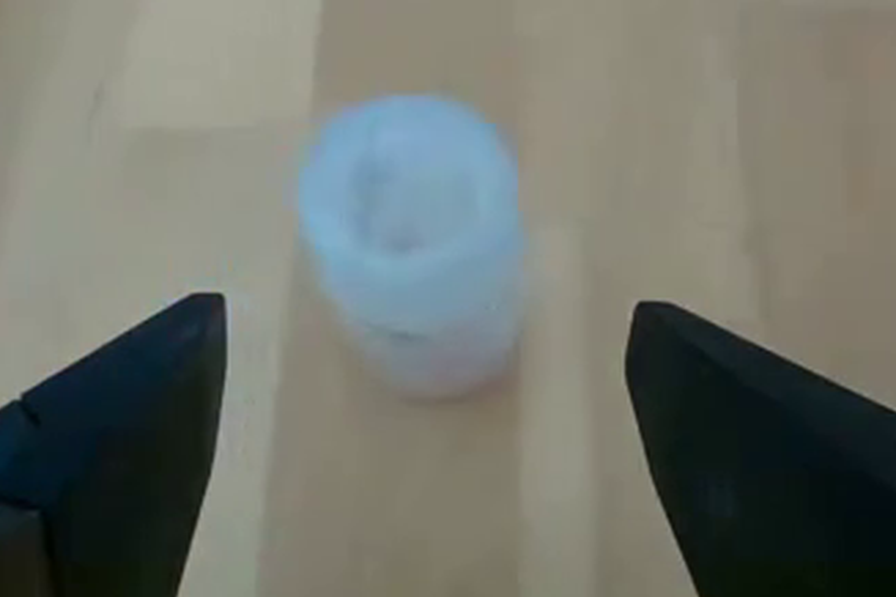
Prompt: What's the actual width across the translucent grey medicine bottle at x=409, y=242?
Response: It's about 1.2in across.

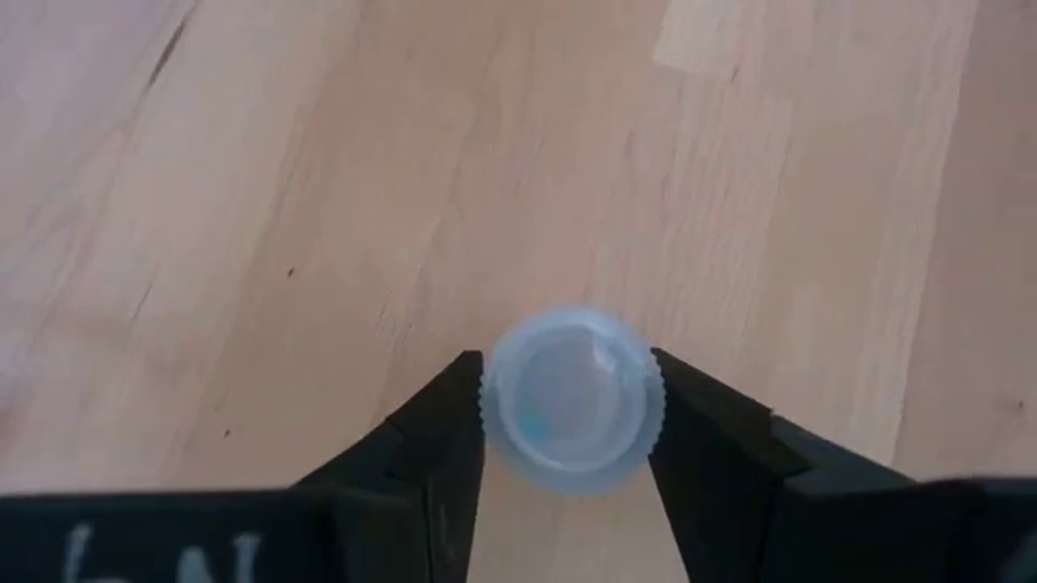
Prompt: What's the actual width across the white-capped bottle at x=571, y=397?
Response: It's about 1.2in across.

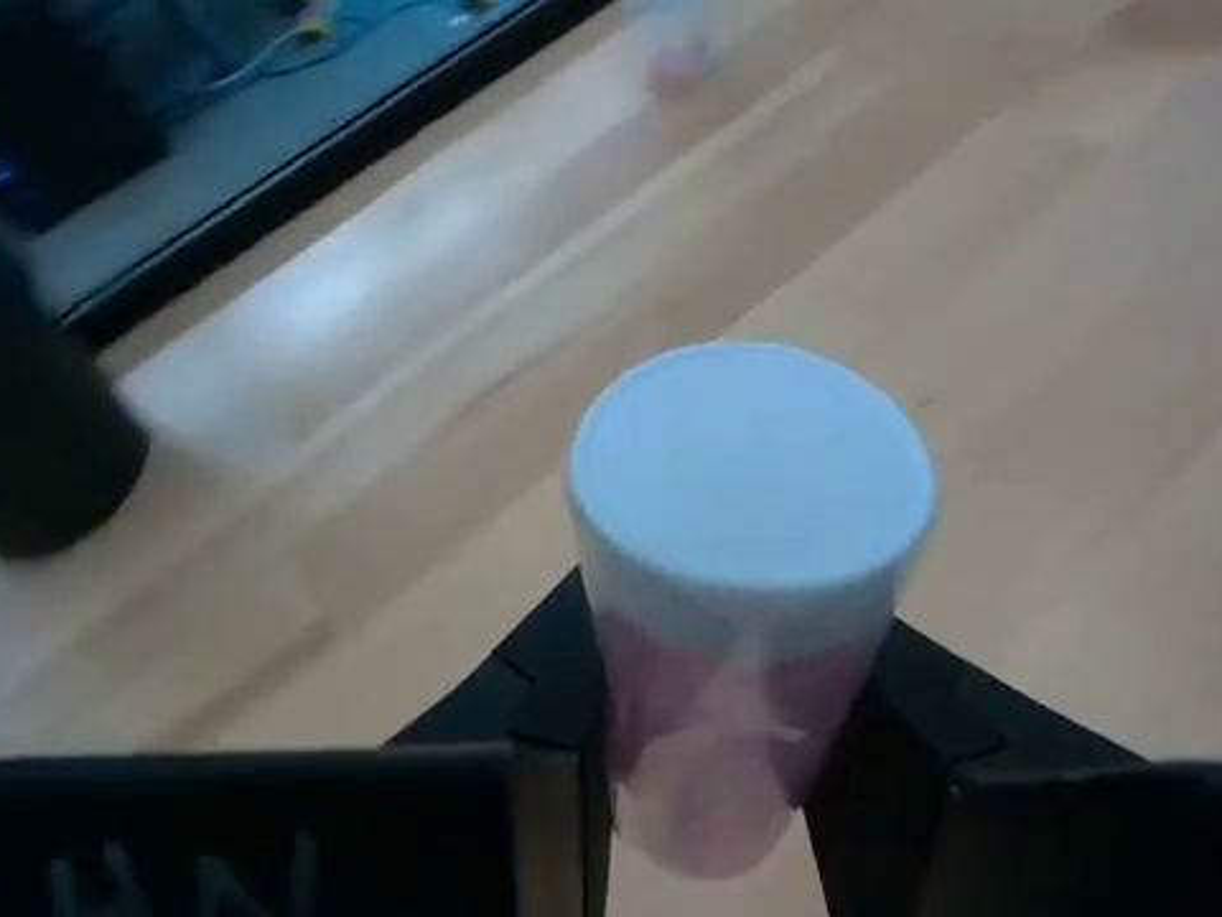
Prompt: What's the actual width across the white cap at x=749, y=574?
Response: It's about 1.0in across.

